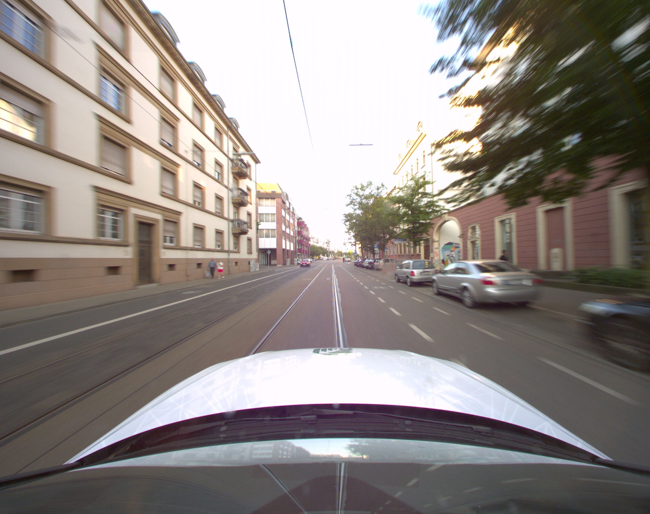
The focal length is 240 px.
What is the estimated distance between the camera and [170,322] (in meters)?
6.04

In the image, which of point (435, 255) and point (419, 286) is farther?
point (435, 255)

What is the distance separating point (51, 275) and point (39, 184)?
3265 mm

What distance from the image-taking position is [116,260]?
38.5ft

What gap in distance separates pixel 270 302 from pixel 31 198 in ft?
31.8

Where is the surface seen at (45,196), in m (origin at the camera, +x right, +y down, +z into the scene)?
(-10.52, -2.16, 9.01)

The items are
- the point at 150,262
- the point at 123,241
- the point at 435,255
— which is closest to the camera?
the point at 123,241

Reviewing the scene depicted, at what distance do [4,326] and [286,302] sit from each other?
7178mm

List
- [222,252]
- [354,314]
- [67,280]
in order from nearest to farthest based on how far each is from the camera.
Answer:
1. [354,314]
2. [67,280]
3. [222,252]

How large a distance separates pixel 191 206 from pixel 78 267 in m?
9.19

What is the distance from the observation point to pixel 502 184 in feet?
24.1

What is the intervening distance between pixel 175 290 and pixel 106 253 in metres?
3.33

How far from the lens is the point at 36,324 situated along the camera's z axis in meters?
6.46

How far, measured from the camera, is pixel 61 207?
9375 millimetres

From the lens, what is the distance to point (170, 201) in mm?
15839

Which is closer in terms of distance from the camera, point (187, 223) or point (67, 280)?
point (67, 280)

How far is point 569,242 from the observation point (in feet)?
36.0

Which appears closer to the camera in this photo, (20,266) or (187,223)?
(20,266)

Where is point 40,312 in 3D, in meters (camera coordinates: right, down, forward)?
(-8.94, 1.73, 7.51)

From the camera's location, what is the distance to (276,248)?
52608mm

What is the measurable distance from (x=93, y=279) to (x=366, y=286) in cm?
1257

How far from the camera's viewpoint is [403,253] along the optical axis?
36.8 m

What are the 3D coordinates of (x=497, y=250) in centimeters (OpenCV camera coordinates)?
(1089, -33, 1580)
